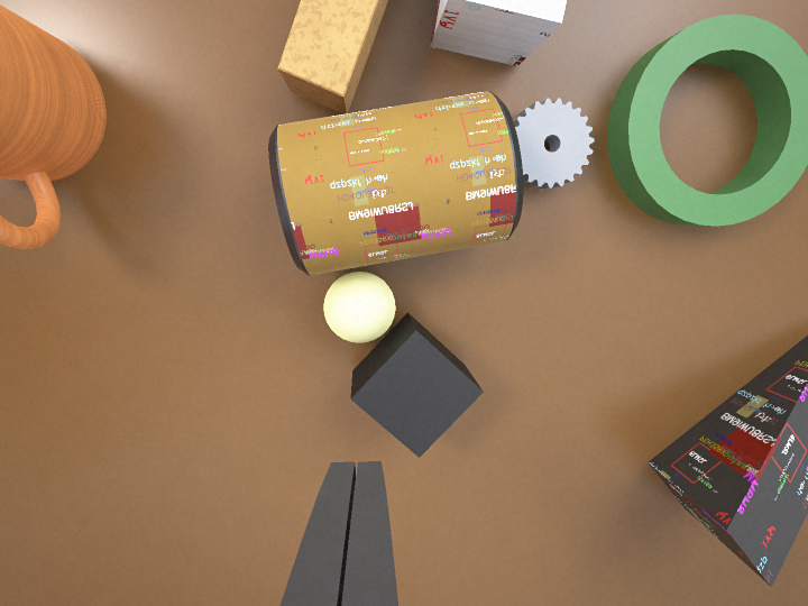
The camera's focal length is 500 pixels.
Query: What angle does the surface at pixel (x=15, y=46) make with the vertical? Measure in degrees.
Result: 0
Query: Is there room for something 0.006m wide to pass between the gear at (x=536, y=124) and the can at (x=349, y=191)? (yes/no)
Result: yes
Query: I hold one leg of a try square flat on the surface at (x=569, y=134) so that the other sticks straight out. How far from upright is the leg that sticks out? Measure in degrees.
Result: 0
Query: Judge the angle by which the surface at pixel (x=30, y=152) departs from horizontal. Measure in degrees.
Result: 90
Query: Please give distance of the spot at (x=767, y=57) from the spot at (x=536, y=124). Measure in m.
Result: 0.128
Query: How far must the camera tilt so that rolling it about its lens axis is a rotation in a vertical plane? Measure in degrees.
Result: 79
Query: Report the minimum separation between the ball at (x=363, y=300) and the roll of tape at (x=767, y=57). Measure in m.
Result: 0.150
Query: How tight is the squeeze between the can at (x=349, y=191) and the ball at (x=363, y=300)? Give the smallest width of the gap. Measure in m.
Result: 0.007
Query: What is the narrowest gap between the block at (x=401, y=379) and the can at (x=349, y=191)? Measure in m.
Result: 0.036
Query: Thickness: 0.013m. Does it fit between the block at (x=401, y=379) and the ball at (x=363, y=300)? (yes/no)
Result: no
